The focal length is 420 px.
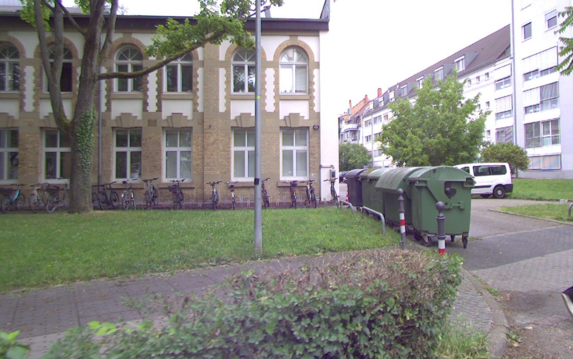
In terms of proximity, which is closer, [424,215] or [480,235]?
[424,215]

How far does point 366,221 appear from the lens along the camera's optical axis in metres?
9.69

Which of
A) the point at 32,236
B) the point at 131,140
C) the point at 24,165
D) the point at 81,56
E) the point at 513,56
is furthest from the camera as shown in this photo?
the point at 513,56

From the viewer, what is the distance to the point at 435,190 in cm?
760

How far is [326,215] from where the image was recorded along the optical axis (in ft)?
37.6

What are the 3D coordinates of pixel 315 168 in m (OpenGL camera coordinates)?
(1.28, 0.46, -18.26)

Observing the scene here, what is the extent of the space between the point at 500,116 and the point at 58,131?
4355 centimetres

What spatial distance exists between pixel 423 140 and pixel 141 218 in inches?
971

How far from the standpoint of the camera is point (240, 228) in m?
8.89

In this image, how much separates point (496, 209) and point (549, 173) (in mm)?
28337

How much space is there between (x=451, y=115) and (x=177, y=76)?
21.5m

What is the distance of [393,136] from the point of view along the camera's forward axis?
34.4m

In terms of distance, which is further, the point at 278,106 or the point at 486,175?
the point at 486,175

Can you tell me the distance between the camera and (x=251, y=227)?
9088 millimetres

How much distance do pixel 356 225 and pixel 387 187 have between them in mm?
1068

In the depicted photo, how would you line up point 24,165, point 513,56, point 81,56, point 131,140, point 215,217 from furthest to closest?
1. point 513,56
2. point 131,140
3. point 24,165
4. point 81,56
5. point 215,217

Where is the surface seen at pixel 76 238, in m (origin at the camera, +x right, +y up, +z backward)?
(-3.89, -1.04, -8.05)

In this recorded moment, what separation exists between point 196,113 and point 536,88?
3398 cm

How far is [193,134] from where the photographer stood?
1804 cm

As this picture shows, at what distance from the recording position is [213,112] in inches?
707

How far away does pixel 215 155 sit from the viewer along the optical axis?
1799 cm

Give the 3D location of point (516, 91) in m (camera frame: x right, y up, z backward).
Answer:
(22.78, 8.37, -40.69)
